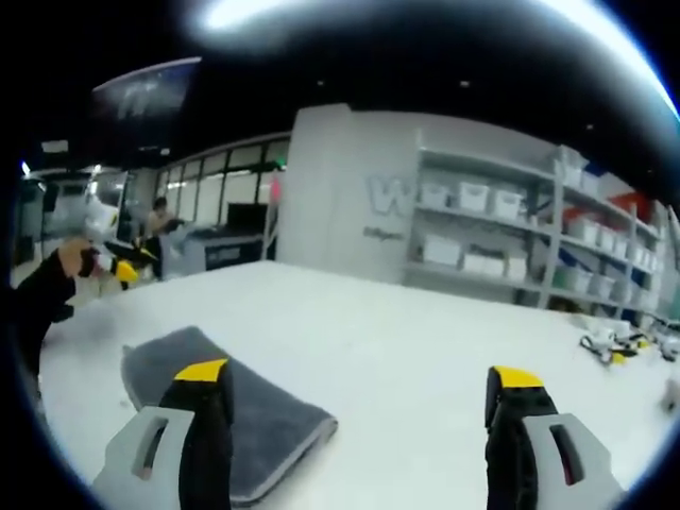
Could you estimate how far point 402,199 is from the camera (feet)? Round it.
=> 8
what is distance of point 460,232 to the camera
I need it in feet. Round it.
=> 8
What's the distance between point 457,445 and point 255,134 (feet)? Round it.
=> 15
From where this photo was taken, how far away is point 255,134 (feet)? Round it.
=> 11
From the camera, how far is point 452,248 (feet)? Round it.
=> 7
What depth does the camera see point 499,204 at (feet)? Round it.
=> 6
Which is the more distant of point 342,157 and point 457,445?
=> point 342,157
